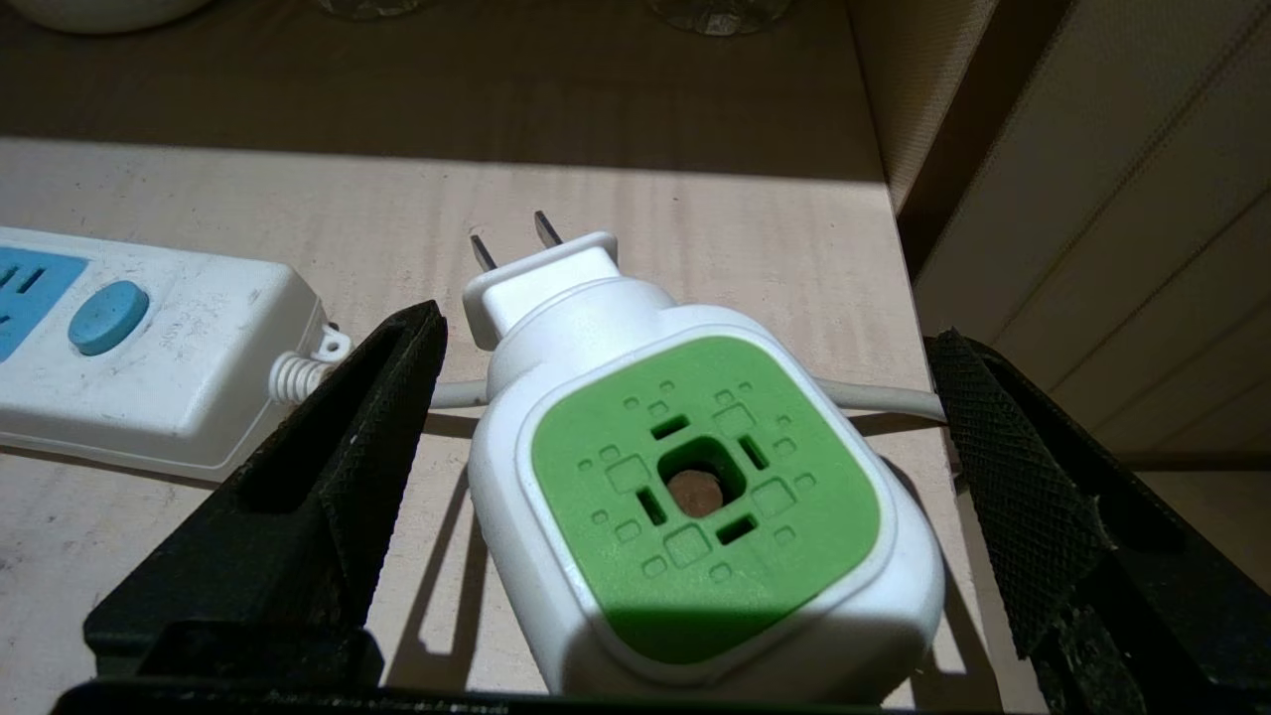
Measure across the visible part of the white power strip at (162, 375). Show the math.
True size: about 5.6 cm
Endpoints: (150, 470), (180, 251)
Apparent size = sqrt((180 - 150)^2 + (470 - 251)^2) = 221 px
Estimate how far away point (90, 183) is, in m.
0.22
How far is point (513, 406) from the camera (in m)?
0.08
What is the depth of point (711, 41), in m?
0.27
